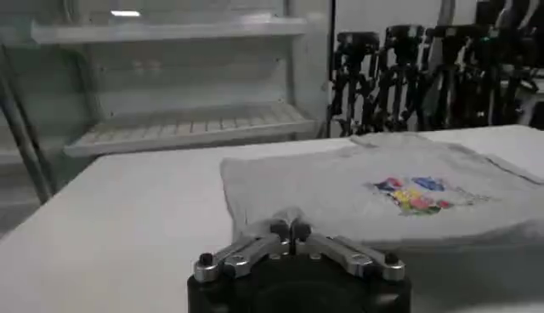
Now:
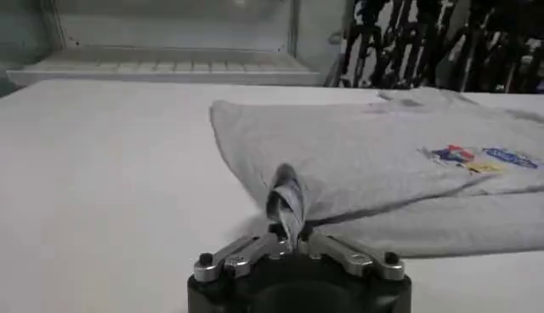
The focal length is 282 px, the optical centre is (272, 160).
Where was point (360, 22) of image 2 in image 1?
[346, 72]
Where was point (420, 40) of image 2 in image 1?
[401, 81]
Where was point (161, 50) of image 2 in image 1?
[179, 112]
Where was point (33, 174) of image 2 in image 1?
[112, 232]
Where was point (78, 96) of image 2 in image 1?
[126, 169]
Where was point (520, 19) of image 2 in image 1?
[490, 53]
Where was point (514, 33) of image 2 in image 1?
[487, 64]
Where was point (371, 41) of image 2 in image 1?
[358, 86]
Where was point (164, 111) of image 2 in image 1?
[189, 176]
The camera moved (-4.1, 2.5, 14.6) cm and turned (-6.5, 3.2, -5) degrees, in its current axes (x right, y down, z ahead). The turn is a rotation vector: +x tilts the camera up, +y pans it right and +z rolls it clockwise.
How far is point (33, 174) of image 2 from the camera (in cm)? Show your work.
Match in image 1: (112, 232)
Lens distortion: small
With the camera's turn undone = (112, 232) rotated by (6.5, -3.2, 5) degrees = (90, 186)
Shift in x = 90 - 33 = 57 px
Pixels from centre = 90 - 272 = -182 px
Depth = (focal length * move right - pixels from centre * move ahead) / shift = (282 * (-4.1) - (-182) * 14.6) / 57 = (-1156.2 - (-2657.2)) / 57 = 1501 / 57 = 26.3 cm
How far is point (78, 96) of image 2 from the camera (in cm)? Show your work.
Match in image 1: (126, 169)
Lens distortion: small
With the camera's turn undone = (126, 169) rotated by (6.5, -3.2, 5) degrees = (106, 123)
Shift in x = 106 - 78 = 28 px
Pixels from centre = 106 - 272 = -166 px
Depth = (focal length * move right - pixels from centre * move ahead) / shift = (282 * (-4.1) - (-166) * 14.6) / 28 = (-1156.2 - (-2423.6)) / 28 = 1267.4 / 28 = 45.3 cm
